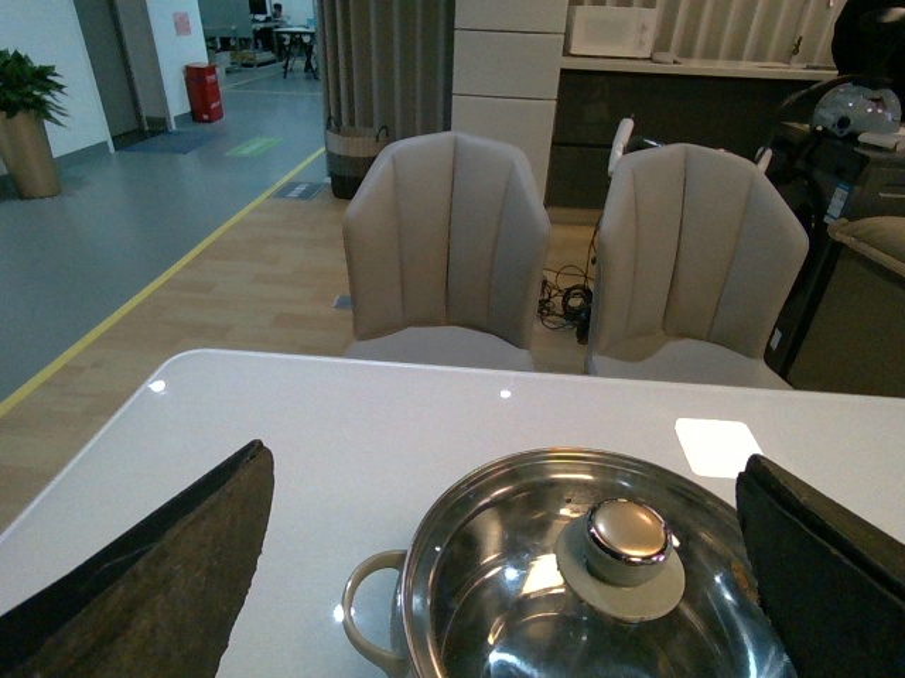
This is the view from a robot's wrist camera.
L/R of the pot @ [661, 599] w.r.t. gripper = right
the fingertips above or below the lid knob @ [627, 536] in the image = above
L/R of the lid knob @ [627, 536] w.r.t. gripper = right
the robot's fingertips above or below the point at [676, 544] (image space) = above
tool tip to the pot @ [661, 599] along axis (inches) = 4.4
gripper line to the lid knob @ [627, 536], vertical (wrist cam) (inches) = down 6.7
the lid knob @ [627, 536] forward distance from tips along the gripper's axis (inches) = 5.2
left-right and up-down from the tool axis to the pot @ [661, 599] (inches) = right 4.0; down 7.6
